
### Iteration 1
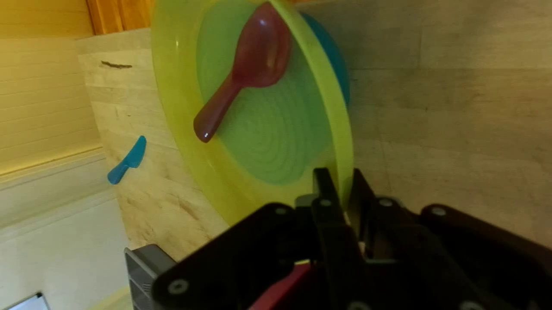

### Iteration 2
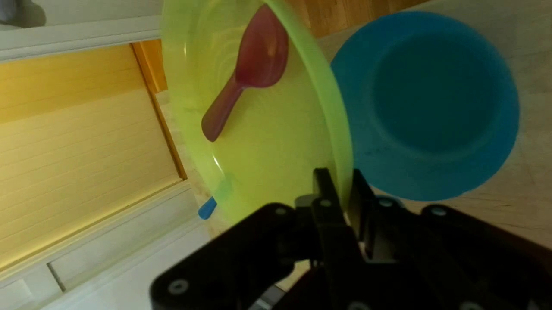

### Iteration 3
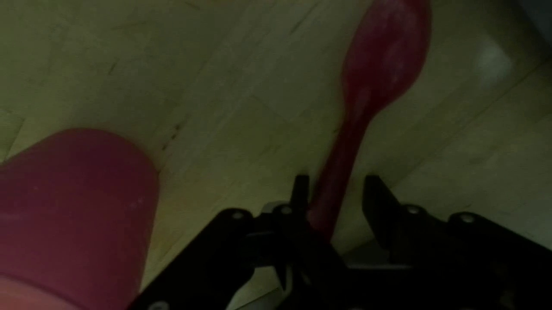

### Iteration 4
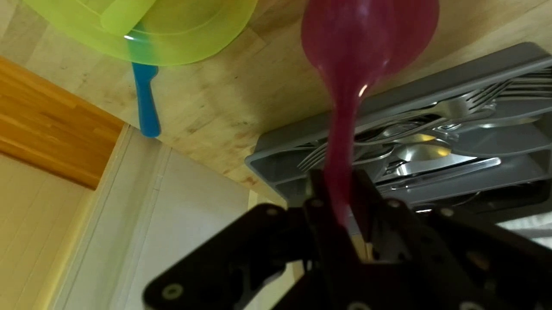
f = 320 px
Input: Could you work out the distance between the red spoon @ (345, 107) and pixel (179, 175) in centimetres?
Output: Around 194.8 cm
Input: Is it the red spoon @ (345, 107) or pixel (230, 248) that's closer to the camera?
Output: Pixel (230, 248)
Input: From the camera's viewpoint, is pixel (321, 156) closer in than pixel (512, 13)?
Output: Nope
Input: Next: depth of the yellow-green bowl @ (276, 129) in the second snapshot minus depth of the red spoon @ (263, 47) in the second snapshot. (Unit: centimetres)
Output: Around 3.7 cm
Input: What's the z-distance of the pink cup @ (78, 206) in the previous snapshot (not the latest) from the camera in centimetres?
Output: Around 9.8 cm
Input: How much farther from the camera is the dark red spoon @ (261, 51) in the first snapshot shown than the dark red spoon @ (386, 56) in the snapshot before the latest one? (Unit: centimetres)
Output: 6.3 cm
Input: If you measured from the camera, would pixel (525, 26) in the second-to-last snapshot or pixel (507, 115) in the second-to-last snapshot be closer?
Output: Pixel (525, 26) in the second-to-last snapshot
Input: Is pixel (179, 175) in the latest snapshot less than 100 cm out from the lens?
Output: Nope
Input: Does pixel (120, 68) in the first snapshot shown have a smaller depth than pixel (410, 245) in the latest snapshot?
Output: Nope
